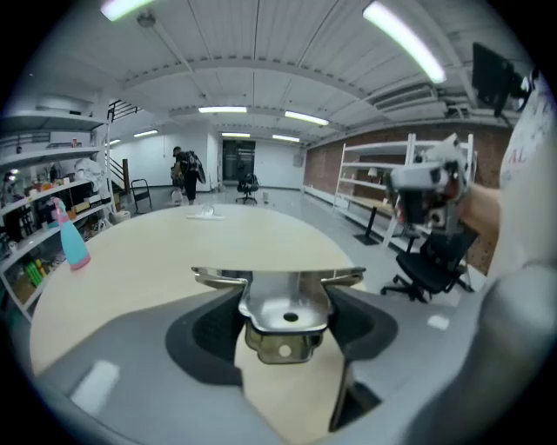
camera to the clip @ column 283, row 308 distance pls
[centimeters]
8.3 cm
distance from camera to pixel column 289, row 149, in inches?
199.2 in
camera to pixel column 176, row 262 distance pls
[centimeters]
28.1 cm
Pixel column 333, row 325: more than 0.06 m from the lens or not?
yes
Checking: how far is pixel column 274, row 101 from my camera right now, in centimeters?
271.6 cm
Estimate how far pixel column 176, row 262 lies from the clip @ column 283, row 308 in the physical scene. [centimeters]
33.9 cm
